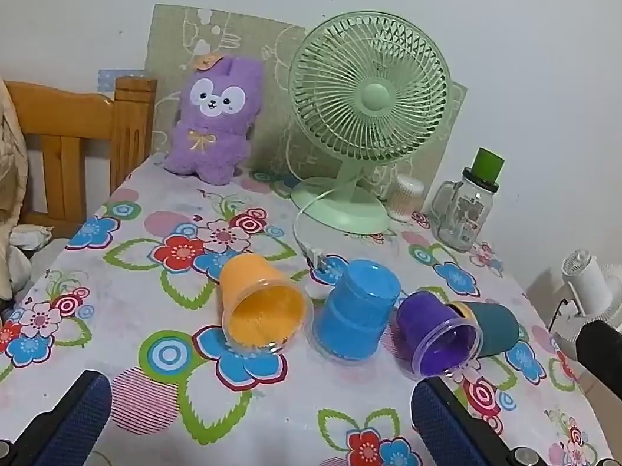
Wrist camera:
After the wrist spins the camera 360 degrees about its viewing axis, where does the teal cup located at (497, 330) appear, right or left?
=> right
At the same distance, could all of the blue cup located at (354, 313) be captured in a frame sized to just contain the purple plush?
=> yes
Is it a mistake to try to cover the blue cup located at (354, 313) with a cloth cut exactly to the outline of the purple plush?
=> no
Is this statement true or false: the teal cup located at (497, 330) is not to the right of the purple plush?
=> false
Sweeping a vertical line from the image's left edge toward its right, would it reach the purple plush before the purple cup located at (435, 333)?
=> yes
